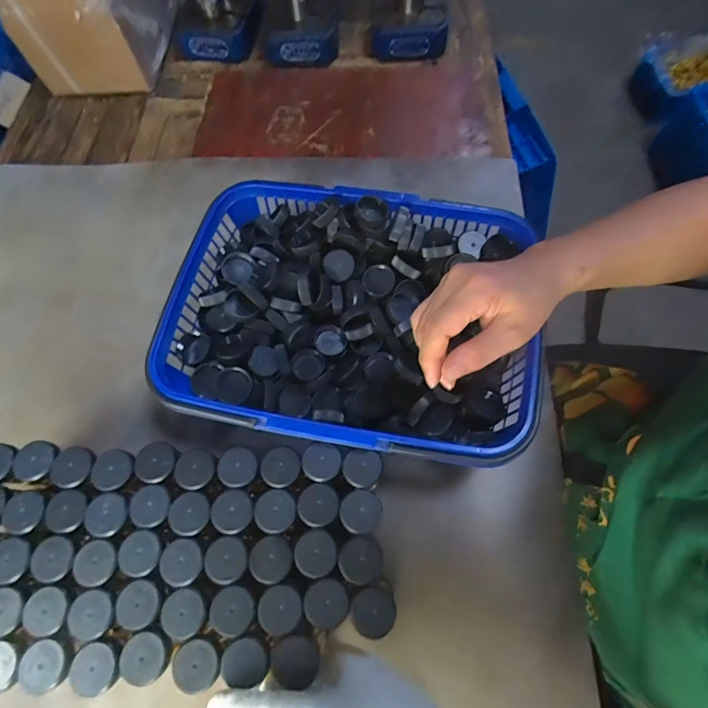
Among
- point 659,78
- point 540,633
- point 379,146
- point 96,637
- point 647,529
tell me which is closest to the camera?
point 647,529

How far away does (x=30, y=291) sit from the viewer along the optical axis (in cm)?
49.9

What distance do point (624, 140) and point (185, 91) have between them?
1.25 meters

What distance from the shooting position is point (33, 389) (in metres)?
0.45

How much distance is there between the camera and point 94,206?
0.54 metres

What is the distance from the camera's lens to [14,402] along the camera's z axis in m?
0.45

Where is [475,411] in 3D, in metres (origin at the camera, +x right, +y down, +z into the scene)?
(0.115, 0.054, 0.385)

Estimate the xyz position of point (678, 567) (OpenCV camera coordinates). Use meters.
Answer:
(0.190, 0.125, 0.238)

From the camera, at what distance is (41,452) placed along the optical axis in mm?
358

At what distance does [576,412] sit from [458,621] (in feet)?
0.78

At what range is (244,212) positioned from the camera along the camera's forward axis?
470 millimetres

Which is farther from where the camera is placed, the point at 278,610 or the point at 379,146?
the point at 379,146

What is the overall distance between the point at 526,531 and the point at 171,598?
311 millimetres

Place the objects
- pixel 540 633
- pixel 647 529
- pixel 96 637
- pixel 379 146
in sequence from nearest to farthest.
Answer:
pixel 647 529, pixel 96 637, pixel 540 633, pixel 379 146

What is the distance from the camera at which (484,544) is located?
382 millimetres

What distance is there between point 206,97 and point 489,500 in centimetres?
70.3

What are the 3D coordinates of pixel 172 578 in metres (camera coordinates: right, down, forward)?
(-0.142, 0.175, 0.317)

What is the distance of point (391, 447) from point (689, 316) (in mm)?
688

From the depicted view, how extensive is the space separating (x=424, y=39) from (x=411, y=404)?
0.60 metres

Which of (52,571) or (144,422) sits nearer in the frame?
(52,571)

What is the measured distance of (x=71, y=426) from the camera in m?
0.43

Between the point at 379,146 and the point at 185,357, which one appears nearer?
the point at 185,357

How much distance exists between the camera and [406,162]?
0.57 meters
